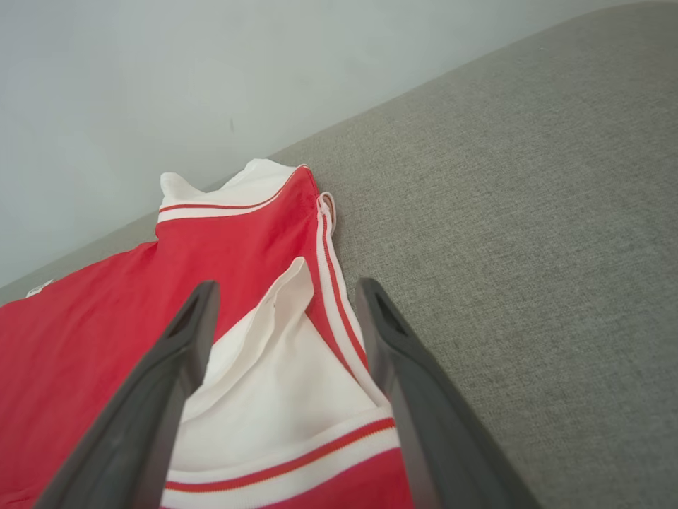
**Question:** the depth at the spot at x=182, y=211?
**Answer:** 10.8 inches

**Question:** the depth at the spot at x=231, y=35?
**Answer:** 15.1 inches

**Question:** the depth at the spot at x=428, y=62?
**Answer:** 17.4 inches

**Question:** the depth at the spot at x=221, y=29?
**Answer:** 14.9 inches

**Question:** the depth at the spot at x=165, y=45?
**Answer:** 14.9 inches

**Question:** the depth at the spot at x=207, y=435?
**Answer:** 5.7 inches

